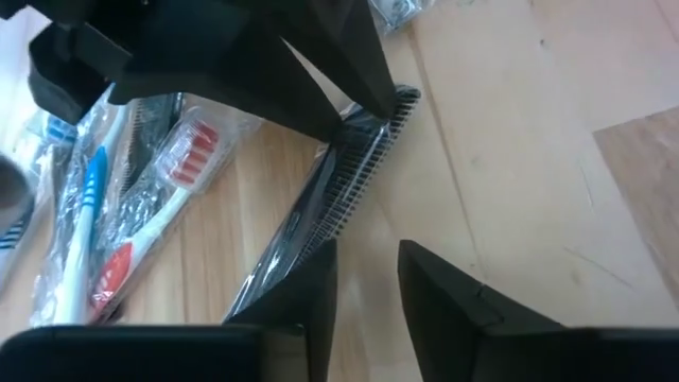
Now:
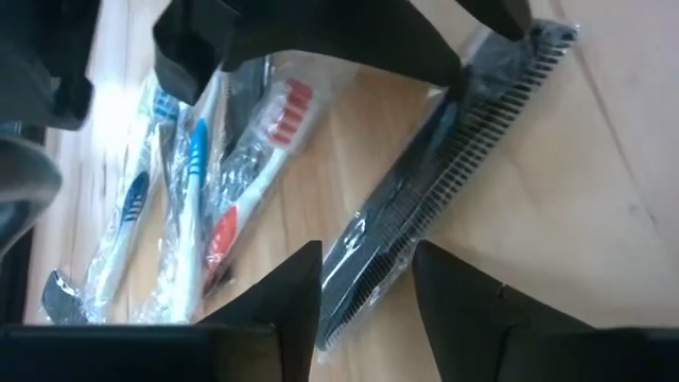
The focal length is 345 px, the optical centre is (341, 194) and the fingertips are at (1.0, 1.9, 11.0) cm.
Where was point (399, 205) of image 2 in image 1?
[298, 237]
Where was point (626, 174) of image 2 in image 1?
[468, 234]
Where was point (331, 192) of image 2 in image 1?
[232, 232]
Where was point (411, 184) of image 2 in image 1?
[305, 219]
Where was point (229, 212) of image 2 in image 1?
[124, 248]
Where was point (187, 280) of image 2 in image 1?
[68, 318]
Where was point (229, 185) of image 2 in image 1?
[126, 220]
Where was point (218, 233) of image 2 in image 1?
[109, 270]
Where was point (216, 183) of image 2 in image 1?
[114, 214]
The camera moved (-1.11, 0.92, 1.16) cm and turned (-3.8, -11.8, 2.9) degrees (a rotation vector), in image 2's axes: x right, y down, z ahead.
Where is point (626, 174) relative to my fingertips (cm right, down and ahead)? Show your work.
Same point in image 1: (468, 234)
Lens distortion: small
Corrected for the turn = (468, 234) rotated by (3.8, 11.8, -2.9) degrees = (557, 205)
Disparity in x = 557 - 626 = -69 px
Pixels from centre = 557 - 341 = 216 px
Depth = (focal length * move right - pixels from centre * move ahead) / disparity = (345 * (-1.11) - 216 * 1.16) / (-69) = (-382.95 - 250.56) / (-69) = -633.51 / (-69) = 9.2 cm
Right of the camera = (x - centre x) * depth / focal length = (626 - 341) * 9.2 / 345 = 7.6 cm
Down from the camera = (y - centre y) * depth / focal length = (174 - 194) * 9.2 / 345 = -0.5 cm
From the fingertips = (right, down, depth) - fingertips = (7.6, -0.5, 9.2) - (1.0, 1.9, 11.0) = (6.6, -2.4, -1.8) cm
Between the fingers? no
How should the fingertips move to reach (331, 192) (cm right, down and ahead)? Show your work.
Same point in image 1: (232, 232)
Lens distortion: small
Corrected for the turn = (232, 232) rotated by (3.8, 11.8, -2.9) degrees = (308, 211)
Disparity in x = 308 - 331 = -23 px
Pixels from centre = 308 - 341 = -33 px
Depth = (focal length * move right - pixels from centre * move ahead) / disparity = (345 * (-1.11) - (-33) * 1.16) / (-23) = (-382.95 - (-38.28)) / (-23) = -344.67 / (-23) = 15.0 cm
Right of the camera = (x - centre x) * depth / focal length = (331 - 341) * 15.0 / 345 = -0.4 cm
Down from the camera = (y - centre y) * depth / focal length = (192 - 194) * 15.0 / 345 = -0.1 cm
From the fingertips = (right, down, depth) - fingertips = (-0.4, -0.1, 15.0) - (1.0, 1.9, 11.0) = (-1.4, -2.0, 4.0) cm
Between the fingers? no
